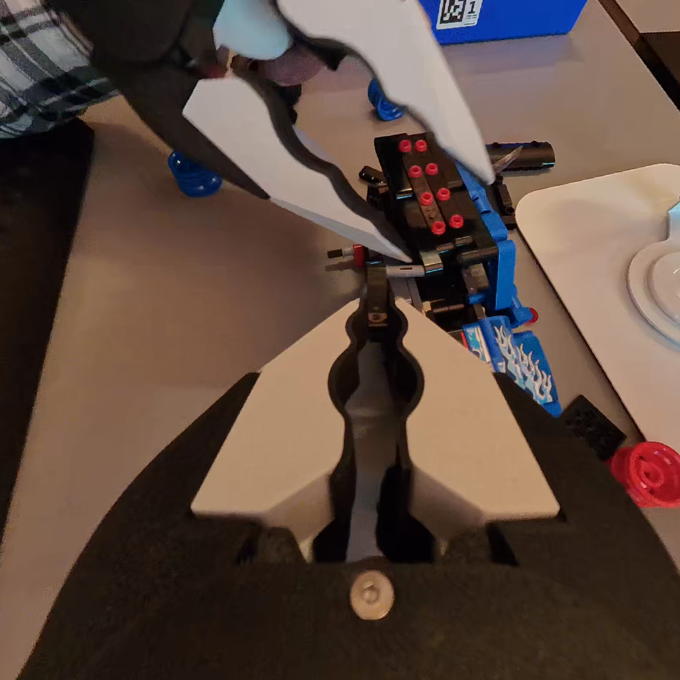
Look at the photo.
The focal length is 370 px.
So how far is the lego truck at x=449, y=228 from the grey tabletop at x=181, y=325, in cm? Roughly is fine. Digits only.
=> 17
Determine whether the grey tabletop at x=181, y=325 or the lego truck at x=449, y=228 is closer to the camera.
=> lego truck
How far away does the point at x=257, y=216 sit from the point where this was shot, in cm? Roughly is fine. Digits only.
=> 28
